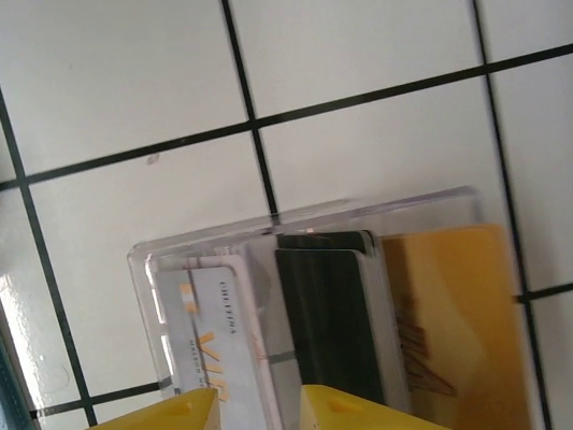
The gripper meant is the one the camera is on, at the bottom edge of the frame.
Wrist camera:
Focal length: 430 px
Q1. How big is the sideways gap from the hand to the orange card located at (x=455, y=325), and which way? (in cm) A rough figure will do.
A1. Best guess: 6 cm right.

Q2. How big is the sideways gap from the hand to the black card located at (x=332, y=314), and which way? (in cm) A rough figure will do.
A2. Best guess: 2 cm right.

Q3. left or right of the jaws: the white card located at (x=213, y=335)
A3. Looks like left.

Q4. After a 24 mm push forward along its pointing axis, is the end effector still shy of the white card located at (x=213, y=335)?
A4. Yep.

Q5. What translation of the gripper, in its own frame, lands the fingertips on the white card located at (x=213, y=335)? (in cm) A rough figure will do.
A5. Go 2 cm left, 2 cm down and 5 cm forward.

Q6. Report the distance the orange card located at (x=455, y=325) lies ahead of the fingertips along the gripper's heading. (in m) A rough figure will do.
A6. About 0.03 m, forward only.

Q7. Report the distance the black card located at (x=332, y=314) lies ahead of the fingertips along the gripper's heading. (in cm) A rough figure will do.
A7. About 4 cm, forward only.

